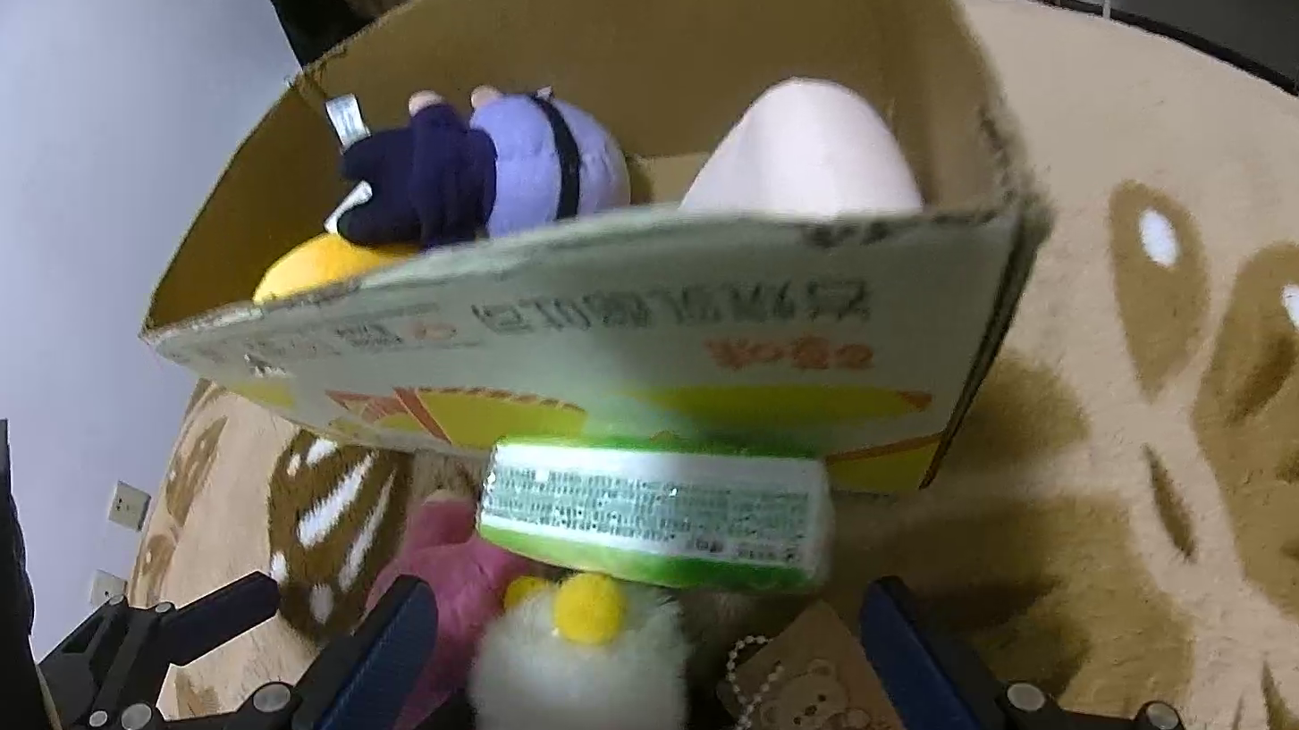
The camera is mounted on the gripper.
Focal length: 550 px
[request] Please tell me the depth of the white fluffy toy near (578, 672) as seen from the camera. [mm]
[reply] It's 108 millimetres away.
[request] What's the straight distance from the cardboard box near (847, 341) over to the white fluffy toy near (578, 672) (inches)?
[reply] Best guess: 3.3 inches.
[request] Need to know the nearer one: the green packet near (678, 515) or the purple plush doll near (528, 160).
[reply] The nearer one is the green packet.
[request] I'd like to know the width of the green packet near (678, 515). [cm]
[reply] That'd be about 2.9 centimetres.
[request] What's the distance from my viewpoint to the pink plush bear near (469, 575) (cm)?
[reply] 14.3 centimetres.
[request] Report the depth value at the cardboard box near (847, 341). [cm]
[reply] Roughly 7.2 centimetres from the viewpoint.
